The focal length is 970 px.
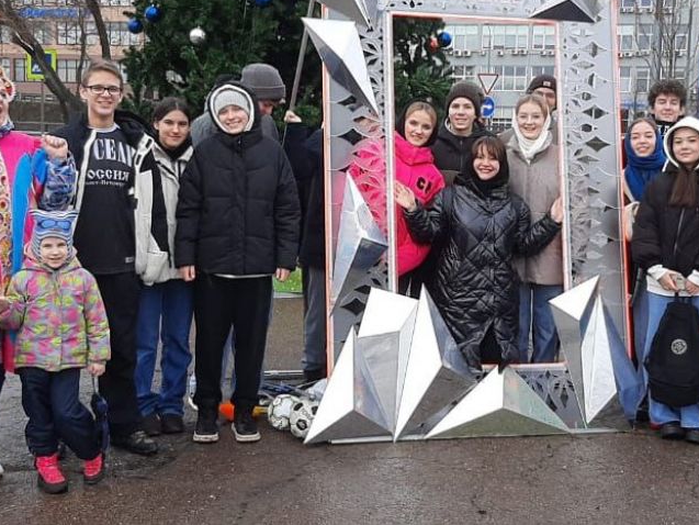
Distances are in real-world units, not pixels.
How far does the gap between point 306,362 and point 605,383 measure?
73.2 inches

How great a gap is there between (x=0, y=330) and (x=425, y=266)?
2405 millimetres

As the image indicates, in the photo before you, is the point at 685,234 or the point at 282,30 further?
the point at 282,30

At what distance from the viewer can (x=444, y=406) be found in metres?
5.32

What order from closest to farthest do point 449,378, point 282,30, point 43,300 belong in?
1. point 43,300
2. point 449,378
3. point 282,30

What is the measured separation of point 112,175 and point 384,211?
1.57 m

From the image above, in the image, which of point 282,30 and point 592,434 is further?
point 282,30

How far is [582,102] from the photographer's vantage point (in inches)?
225

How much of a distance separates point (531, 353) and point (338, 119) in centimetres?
182

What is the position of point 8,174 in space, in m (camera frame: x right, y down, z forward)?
(-1.56, -0.41, 4.50)

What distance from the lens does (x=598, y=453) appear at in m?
5.13

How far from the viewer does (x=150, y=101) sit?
351 inches

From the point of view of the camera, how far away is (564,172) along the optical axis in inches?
221

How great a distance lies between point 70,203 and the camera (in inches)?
181

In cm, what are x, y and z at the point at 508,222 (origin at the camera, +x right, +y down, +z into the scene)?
(89, -22, 541)

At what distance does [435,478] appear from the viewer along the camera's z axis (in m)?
4.75

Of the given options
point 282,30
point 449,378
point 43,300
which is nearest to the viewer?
point 43,300

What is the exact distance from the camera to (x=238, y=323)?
5235mm

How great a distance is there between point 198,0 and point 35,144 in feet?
12.1

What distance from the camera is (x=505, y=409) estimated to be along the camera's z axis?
17.3ft

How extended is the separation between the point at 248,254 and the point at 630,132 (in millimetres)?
2482

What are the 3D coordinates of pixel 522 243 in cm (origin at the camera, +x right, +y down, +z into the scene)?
(99, -11, 553)

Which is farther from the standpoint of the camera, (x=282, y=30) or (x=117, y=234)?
(x=282, y=30)
